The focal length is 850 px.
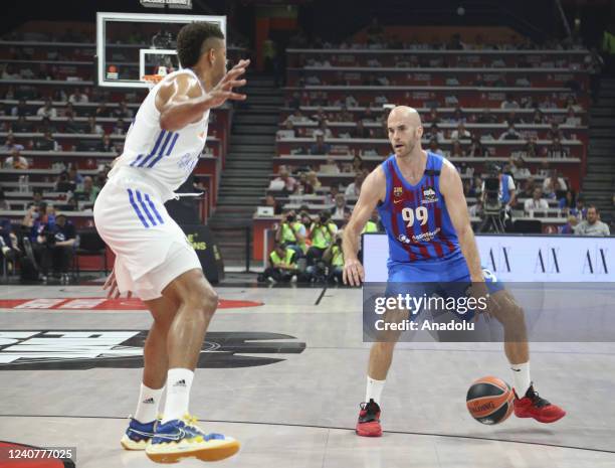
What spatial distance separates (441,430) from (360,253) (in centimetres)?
1028

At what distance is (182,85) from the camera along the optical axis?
380 cm

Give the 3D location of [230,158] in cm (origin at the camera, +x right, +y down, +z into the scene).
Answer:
(-216, -212, 2403)

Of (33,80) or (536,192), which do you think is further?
(33,80)

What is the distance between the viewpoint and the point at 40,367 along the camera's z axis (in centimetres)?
658

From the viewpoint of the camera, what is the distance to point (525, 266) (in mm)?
13109

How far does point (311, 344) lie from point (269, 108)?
1876 cm

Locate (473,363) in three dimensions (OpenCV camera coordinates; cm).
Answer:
(137, 107, 705)

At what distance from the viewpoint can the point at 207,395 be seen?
18.3ft

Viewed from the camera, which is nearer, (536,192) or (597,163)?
(536,192)

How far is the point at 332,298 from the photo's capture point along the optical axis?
41.7ft

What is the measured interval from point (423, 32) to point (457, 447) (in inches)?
1037

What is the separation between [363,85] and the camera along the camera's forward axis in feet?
82.6

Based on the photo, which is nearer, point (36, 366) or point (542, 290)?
point (36, 366)

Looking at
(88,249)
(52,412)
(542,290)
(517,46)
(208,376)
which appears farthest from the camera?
(517,46)

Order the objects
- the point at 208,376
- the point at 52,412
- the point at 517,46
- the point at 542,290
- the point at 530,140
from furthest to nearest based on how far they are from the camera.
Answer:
the point at 517,46 → the point at 530,140 → the point at 542,290 → the point at 208,376 → the point at 52,412

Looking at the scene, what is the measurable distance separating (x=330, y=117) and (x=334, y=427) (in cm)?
1977

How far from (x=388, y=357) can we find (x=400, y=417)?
1.38ft

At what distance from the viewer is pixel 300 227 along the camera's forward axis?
646 inches

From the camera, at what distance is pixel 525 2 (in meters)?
29.1

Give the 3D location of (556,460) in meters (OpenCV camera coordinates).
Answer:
(1.18, 1.08, 4.06)

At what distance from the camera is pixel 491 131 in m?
23.1

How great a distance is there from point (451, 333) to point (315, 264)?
7.51m
